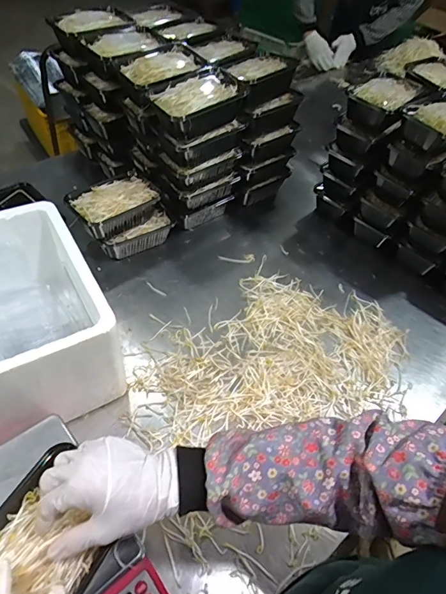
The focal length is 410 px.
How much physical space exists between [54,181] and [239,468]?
956 millimetres

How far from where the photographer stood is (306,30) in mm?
1639

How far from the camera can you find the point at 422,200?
2.893 ft

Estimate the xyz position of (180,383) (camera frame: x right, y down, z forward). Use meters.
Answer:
(-0.075, 0.153, 0.721)

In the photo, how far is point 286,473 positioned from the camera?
37.0cm

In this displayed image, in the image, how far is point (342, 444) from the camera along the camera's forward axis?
0.377m

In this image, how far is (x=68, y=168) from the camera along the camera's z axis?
112.3cm

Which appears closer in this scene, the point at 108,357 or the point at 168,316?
the point at 108,357

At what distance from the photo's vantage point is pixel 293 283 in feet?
2.991

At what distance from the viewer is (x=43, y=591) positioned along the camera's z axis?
0.380m

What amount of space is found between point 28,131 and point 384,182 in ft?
7.759

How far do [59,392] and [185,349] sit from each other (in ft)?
0.830

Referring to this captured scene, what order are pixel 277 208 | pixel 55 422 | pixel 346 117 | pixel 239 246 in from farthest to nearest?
1. pixel 277 208
2. pixel 239 246
3. pixel 346 117
4. pixel 55 422

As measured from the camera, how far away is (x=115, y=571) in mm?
457

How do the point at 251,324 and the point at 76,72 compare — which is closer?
the point at 251,324

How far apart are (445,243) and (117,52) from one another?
0.813 m

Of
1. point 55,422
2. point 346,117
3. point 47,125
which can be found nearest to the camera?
point 55,422

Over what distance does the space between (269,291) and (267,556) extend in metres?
0.494

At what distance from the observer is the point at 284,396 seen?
722 millimetres

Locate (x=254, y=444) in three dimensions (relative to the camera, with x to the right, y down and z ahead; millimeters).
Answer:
(30, 139, 384)

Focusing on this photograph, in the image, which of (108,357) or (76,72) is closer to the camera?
(108,357)

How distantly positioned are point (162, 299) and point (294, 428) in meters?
0.513

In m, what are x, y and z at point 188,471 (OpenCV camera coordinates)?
(-0.034, 0.169, 0.395)
